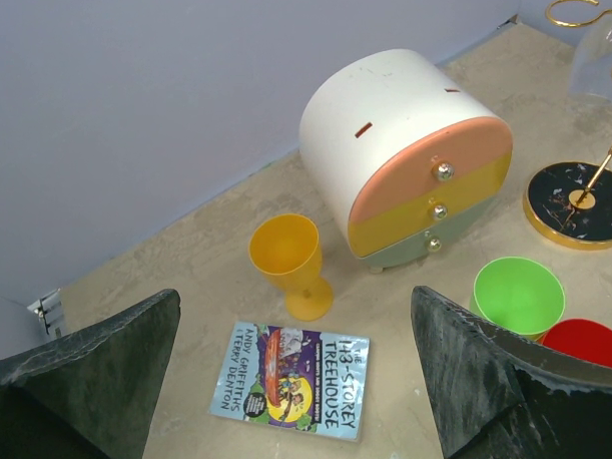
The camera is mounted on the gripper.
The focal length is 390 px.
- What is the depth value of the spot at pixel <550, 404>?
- approx. 6.2 cm
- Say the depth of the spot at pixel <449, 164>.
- approx. 42.0 cm
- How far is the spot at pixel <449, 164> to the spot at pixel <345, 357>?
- approx. 28.2 cm
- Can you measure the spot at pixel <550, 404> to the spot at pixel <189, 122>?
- approx. 65.3 cm
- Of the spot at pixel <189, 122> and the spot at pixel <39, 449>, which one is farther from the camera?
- the spot at pixel <189, 122>
